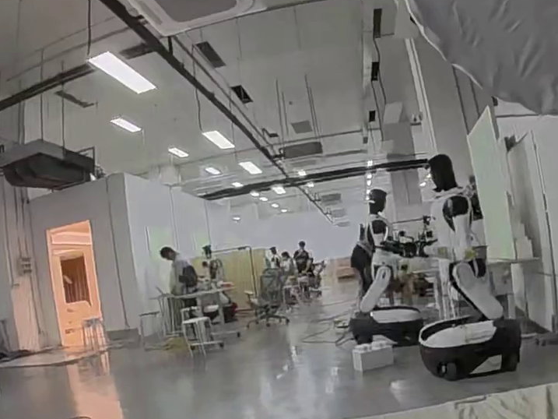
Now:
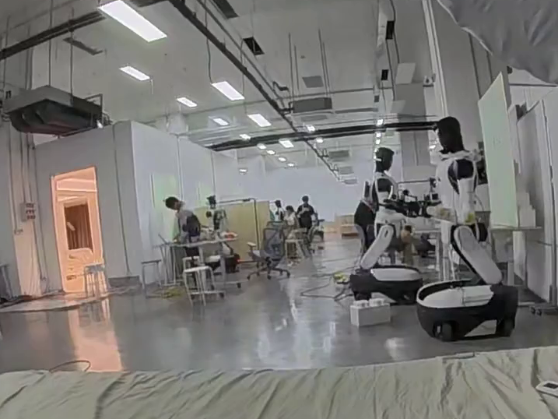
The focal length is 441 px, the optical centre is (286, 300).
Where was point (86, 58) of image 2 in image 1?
[78, 110]
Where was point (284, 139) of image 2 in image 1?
[276, 186]
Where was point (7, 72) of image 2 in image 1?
[0, 126]
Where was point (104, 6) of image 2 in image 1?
[93, 58]
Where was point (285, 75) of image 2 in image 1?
[274, 122]
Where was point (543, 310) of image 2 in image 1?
[547, 340]
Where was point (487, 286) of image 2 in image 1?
[489, 322]
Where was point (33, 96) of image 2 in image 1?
[26, 149]
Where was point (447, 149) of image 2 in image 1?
[440, 186]
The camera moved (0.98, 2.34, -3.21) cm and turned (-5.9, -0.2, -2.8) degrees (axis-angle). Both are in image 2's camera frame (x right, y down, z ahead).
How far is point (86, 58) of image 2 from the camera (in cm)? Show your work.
Same point in image 1: (78, 110)
Lens distortion: too large to triangulate
Depth ≈ 688.9 cm
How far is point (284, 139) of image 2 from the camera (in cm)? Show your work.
Same point in image 1: (276, 186)
Lens distortion: too large to triangulate
Depth ≈ 740.4 cm
